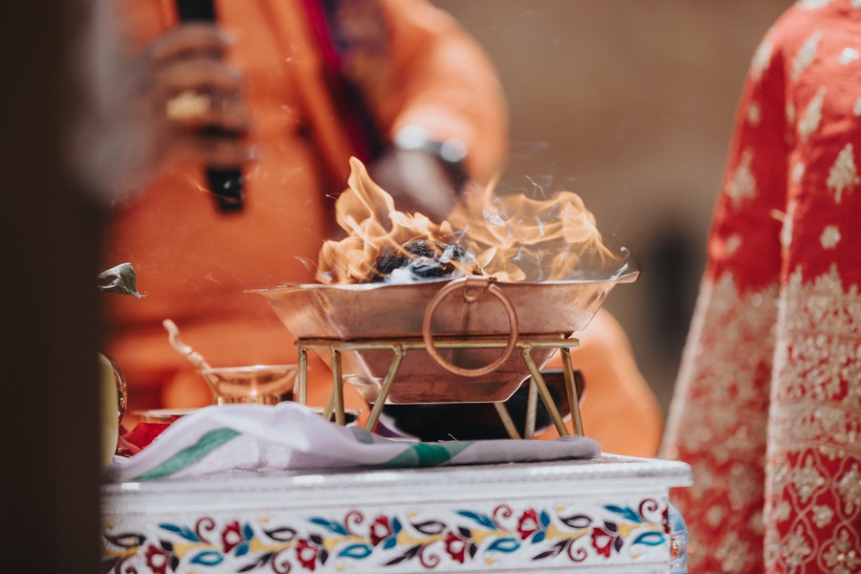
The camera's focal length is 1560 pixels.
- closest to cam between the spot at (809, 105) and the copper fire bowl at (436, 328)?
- the copper fire bowl at (436, 328)
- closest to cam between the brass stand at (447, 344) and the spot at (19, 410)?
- the spot at (19, 410)
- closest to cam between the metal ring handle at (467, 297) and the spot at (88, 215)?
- the spot at (88, 215)
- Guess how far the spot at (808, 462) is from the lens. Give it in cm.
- approx. 148.7 centimeters
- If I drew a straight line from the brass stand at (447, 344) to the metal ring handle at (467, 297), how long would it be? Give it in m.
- approx. 0.037 meters
